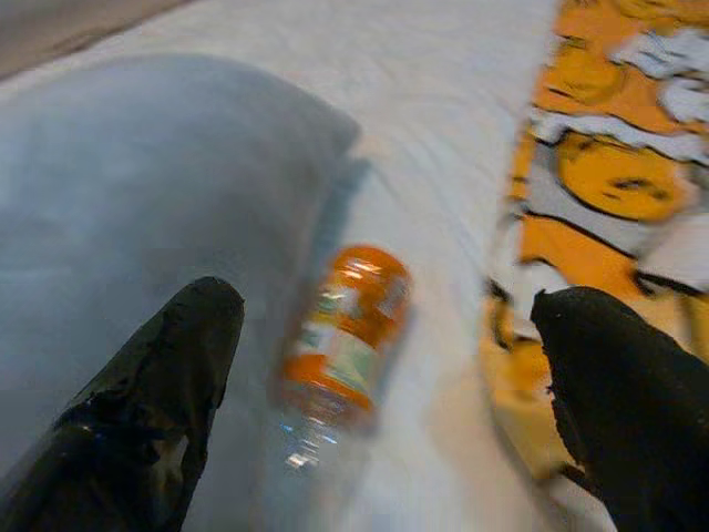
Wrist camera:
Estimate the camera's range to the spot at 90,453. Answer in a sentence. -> I'd estimate 0.055 m.
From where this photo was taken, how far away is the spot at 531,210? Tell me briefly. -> Looks like 0.352 m.
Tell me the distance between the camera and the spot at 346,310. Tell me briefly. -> Estimated at 0.248 m.
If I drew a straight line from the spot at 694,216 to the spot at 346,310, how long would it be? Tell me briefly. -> Roughly 0.253 m in a straight line.
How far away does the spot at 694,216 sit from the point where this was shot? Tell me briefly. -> 0.307 m or so.
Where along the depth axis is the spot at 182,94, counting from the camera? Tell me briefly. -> Roughly 0.234 m from the viewpoint.
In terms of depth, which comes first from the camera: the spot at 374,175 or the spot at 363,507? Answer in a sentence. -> It looks like the spot at 363,507 is nearer.
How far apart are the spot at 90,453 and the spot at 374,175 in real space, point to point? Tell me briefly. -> About 0.380 m, straight-line.
